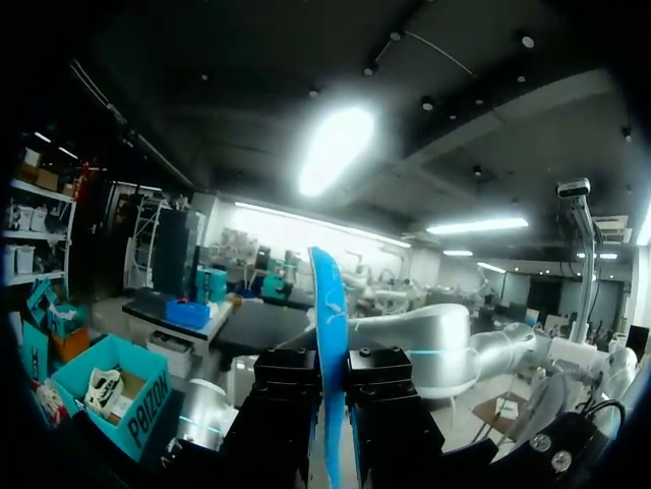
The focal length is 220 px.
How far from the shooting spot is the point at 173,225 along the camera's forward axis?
4.682 feet

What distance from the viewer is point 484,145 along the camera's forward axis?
2155 mm

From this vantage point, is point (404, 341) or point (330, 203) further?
point (330, 203)

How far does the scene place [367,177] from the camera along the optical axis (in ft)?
12.554

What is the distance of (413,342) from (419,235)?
19.348 feet

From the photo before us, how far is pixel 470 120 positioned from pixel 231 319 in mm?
2767

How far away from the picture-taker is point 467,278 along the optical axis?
5759 mm

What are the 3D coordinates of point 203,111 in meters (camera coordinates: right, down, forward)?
(-1.888, -2.058, 2.255)

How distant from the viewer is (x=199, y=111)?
224.5 cm

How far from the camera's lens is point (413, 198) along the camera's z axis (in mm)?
4430

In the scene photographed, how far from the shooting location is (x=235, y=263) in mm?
5716

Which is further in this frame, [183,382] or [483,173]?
[483,173]

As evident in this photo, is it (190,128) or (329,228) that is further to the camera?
(329,228)

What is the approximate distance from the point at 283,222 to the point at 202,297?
4610 mm

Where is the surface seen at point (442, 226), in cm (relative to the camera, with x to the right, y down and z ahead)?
(227.2, -50.0, 397.6)

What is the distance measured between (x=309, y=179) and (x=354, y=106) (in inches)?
65.90

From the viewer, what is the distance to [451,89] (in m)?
1.477

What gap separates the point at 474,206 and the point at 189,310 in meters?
4.898

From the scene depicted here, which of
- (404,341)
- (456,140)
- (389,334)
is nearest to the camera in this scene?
(404,341)

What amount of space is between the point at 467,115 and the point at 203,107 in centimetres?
333.2

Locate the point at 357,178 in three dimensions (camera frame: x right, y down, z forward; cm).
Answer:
(51.7, -145.5, 415.0)

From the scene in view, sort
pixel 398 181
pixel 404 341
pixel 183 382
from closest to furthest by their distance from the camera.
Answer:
pixel 404 341 < pixel 183 382 < pixel 398 181

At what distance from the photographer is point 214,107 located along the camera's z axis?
2.202m
